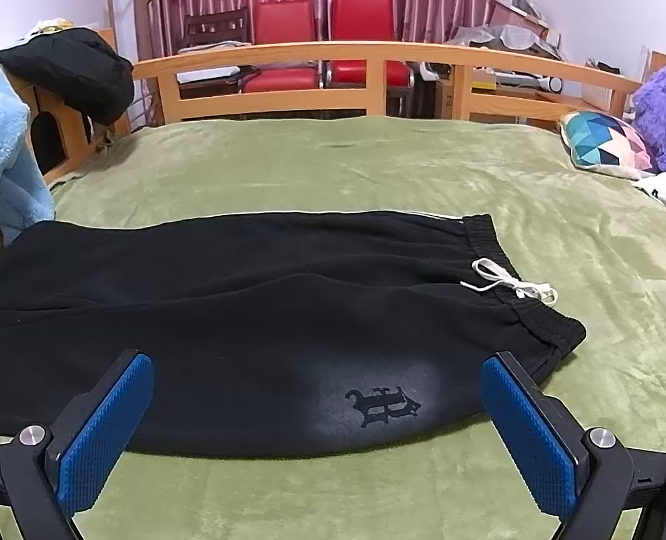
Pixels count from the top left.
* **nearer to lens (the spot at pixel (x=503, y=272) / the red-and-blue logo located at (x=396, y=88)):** red-and-blue logo not visible
* **the spot at pixel (x=275, y=204)/the dark logo located at (x=382, y=405) farther from lens:** the spot at pixel (x=275, y=204)
